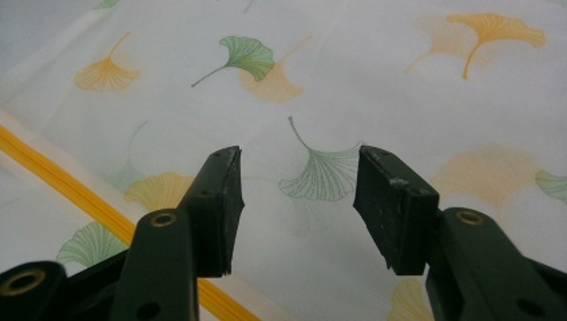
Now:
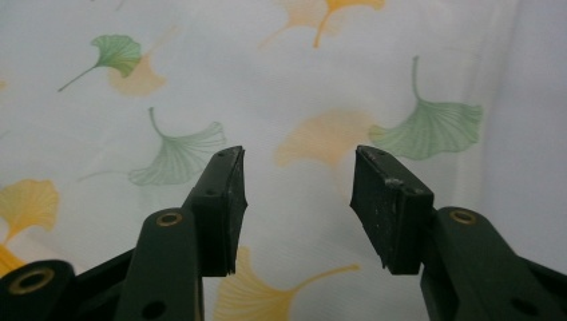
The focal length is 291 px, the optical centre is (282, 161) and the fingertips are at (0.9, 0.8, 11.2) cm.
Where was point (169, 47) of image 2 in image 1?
[303, 57]
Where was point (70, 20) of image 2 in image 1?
[196, 17]
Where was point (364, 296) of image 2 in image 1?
out of view
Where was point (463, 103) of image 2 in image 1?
out of view
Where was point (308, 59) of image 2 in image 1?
[457, 89]
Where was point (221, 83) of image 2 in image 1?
[364, 102]
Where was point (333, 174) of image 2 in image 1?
[497, 214]
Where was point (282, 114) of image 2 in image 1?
[434, 144]
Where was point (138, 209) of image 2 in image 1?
[294, 220]
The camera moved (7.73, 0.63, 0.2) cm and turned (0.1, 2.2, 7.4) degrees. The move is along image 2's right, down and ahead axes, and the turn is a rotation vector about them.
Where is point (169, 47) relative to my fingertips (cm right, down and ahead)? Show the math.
Match in image 1: (303, 57)
Lens distortion: small
With the camera's turn undone = (303, 57) rotated by (-0.1, -2.2, -7.4) degrees = (278, 57)
Parallax in x = 278 - 169 = 109 px
Pixels from centre = 278 - 282 = -4 px
Depth = (focal length · move right - pixels from centre · move ahead) / parallax = (291 · 7.73 - (-4) · 0.2) / 109 = (2249.43 - (-0.8)) / 109 = 2250.23 / 109 = 20.6 cm
Right of the camera = (x - centre x) · depth / focal length = (169 - 282) · 20.6 / 291 = -8.0 cm
Down from the camera = (y - centre y) · depth / focal length = (47 - 161) · 20.6 / 291 = -8.1 cm
From the fingertips = (right, down, depth) - fingertips = (-8.0, -8.1, 20.6) - (0.9, 0.8, 11.2) = (-8.9, -8.9, 9.4) cm
Would closing now pinch that exact spot? no
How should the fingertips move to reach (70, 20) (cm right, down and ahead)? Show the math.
Match in image 1: (196, 17)
Lens distortion: small
With the camera's turn undone = (196, 17) rotated by (-0.1, -2.2, -7.4) degrees = (166, 29)
Parallax in x = 166 - 70 = 96 px
Pixels from centre = 166 - 282 = -116 px
Depth = (focal length · move right - pixels from centre · move ahead) / parallax = (291 · 7.73 - (-116) · 0.2) / 96 = (2249.43 - (-23.2)) / 96 = 2272.63 / 96 = 23.7 cm
Right of the camera ≈ -17.5 cm
Down from the camera ≈ -11.5 cm
From the fingertips = (right, down, depth) - fingertips = (-17.5, -11.5, 23.7) - (0.9, 0.8, 11.2) = (-18.4, -12.3, 12.5) cm
Would closing now pinch that exact spot? no
